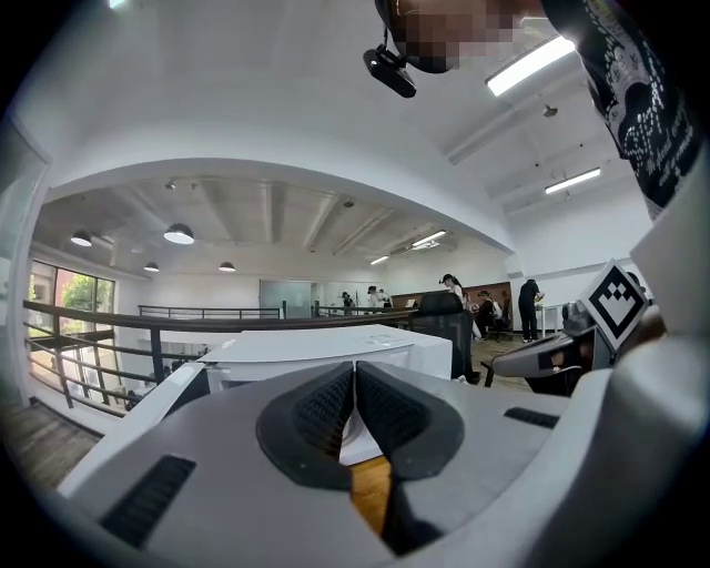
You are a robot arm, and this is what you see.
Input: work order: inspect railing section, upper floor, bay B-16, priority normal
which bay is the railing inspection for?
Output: it's for bay B-16.
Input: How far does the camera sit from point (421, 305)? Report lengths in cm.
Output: about 127 cm
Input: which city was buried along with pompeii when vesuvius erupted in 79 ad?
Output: herculaneum was buried in that eruption too.
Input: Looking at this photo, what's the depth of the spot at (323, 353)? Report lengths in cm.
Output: about 26 cm
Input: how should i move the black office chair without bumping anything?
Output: hold it by the backrest and move it slowly, keeping it clear of the railing and the people nearby.
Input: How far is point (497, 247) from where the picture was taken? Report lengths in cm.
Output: about 309 cm
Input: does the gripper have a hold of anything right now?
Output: it doesn't look like it's gripping anything, its dark textured fingers are just close together at the tips.
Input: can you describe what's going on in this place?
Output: it's a bright, white-walled upper floor with dark railings, hanging lamps and a big window on the left. A few people are standing or sitting around in the background, and someone in a patterned black top is right by the camera. A big white boxy object sits just in front of the gripper.
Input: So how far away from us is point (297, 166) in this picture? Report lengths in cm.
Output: about 114 cm
